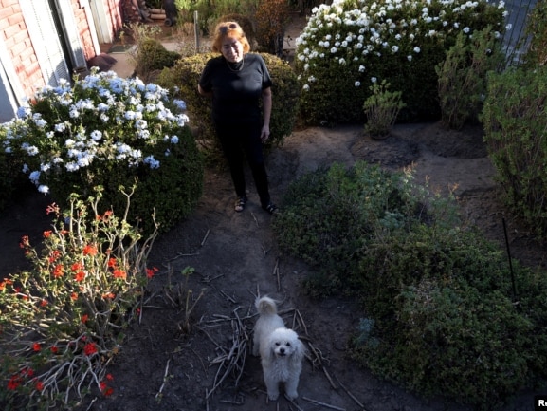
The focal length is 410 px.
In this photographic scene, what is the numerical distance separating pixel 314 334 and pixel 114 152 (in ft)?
7.51

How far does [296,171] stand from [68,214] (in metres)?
2.95

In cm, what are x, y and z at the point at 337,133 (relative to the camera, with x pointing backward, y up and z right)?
(-620, 108, 95)

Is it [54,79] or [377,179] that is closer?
[377,179]

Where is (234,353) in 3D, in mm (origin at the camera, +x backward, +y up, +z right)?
(-3107, -1120, -295)

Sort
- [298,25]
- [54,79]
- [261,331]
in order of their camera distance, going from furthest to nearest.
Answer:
[298,25] → [54,79] → [261,331]

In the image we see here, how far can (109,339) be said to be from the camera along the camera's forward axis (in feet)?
9.66

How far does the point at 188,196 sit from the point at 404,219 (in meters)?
2.11

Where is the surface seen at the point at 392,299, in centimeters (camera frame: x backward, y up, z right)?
(-320, -73, 93)

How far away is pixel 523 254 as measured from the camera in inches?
150

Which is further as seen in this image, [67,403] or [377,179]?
[377,179]

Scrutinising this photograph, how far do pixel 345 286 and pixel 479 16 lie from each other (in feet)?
15.5

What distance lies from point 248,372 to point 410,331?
122cm

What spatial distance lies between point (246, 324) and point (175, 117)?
2.09 m

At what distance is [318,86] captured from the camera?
6126 mm

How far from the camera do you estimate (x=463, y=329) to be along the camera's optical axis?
8.86ft

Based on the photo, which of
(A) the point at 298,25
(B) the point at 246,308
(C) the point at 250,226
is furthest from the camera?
(A) the point at 298,25

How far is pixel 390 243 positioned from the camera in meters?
3.40

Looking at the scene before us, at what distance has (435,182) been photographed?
491cm

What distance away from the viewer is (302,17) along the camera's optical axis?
12.6 metres

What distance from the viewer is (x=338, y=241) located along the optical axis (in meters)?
3.96

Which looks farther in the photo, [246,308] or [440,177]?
[440,177]

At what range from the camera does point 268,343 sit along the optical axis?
2664 mm
